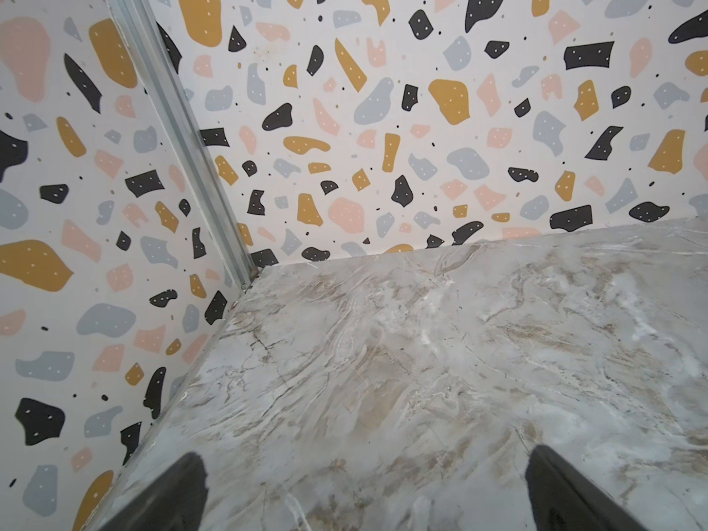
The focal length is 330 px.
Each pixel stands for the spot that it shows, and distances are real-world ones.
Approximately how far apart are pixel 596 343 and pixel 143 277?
19.74 inches

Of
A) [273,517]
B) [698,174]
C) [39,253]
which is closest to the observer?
[273,517]

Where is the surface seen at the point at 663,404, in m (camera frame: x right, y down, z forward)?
(0.235, 0.098, 0.233)

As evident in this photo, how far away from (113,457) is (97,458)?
1.7cm

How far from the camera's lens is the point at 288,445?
274 mm

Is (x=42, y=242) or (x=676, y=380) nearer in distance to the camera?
(x=676, y=380)

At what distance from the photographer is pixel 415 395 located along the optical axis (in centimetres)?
28.7

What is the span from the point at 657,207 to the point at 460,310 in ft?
1.134

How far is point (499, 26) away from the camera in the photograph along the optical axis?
1.283 ft

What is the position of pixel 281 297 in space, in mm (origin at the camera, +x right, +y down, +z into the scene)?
(-103, 44, 473)

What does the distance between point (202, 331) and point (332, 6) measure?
44.0 cm

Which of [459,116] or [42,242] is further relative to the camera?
[459,116]

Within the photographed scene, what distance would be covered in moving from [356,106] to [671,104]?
1.281ft

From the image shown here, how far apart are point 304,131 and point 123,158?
22.5 cm

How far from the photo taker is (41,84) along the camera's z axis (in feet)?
1.093

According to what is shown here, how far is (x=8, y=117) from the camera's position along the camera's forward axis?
30.4 centimetres

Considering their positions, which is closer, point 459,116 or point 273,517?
point 273,517

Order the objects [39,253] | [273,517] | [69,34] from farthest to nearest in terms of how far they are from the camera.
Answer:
[69,34] → [39,253] → [273,517]

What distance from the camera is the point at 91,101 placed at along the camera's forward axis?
1.241ft

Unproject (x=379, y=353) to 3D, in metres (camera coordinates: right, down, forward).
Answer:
(0.028, 0.088, 0.341)

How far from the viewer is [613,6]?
367 millimetres

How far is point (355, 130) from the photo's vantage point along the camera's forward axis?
0.471 metres

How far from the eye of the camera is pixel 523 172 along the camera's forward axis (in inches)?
18.19
